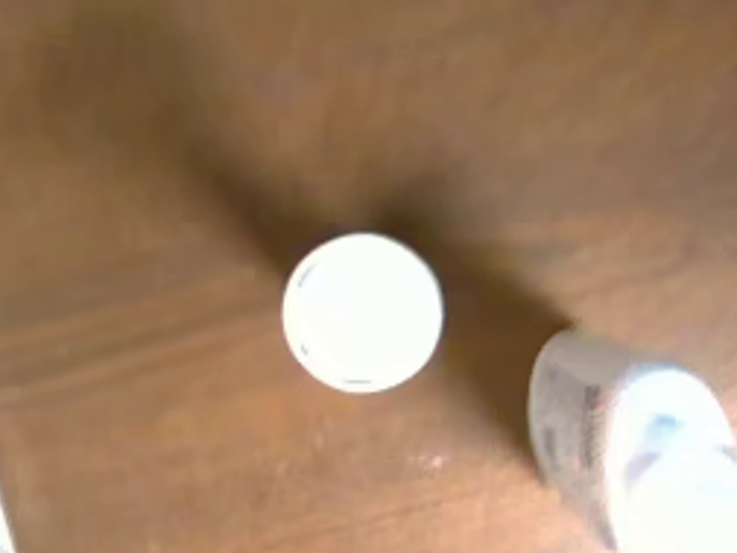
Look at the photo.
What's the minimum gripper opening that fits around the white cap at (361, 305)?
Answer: Best guess: 3.5 cm.
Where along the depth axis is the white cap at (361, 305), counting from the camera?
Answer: 21.0 cm, roughly.
